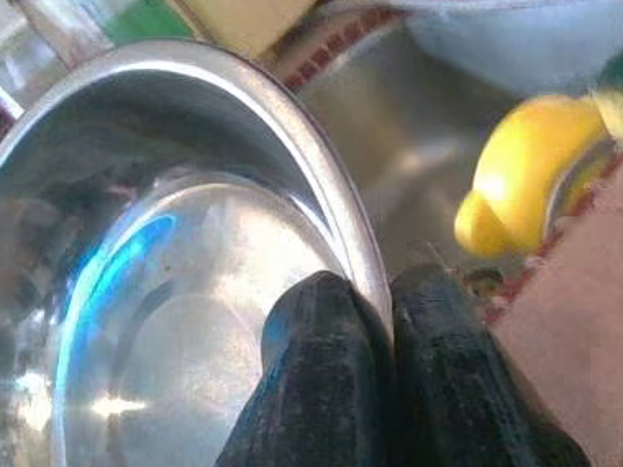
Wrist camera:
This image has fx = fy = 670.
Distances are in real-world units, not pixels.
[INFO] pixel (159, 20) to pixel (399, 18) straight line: 20 centimetres
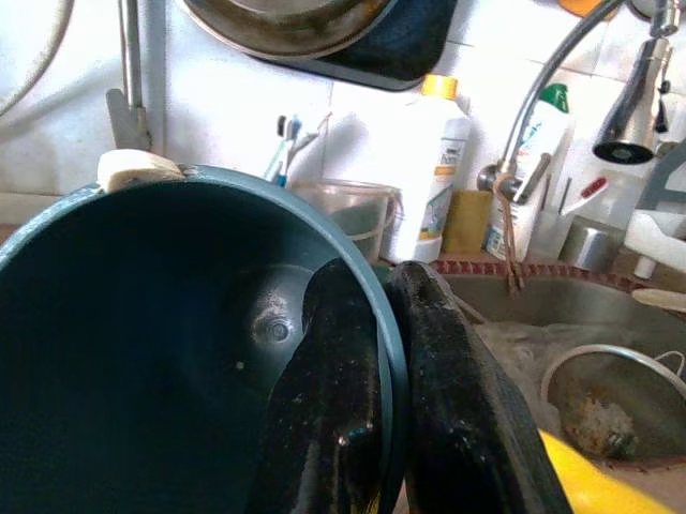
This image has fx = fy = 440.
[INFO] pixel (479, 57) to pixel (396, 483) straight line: 60 centimetres
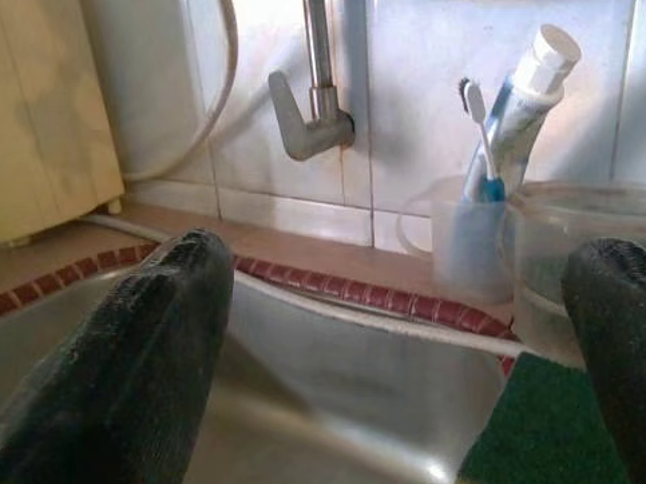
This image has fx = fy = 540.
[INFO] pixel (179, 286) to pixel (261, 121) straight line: 44 centimetres
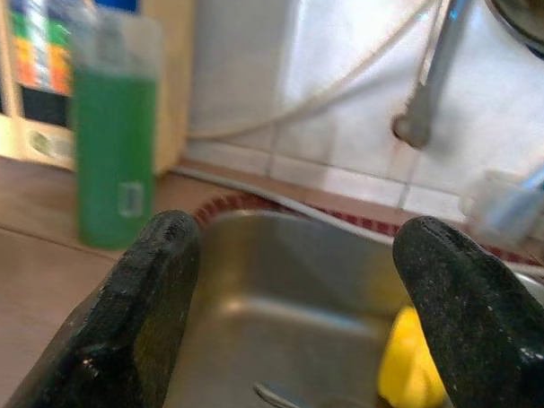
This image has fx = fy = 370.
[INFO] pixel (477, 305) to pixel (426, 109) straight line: 36 centimetres
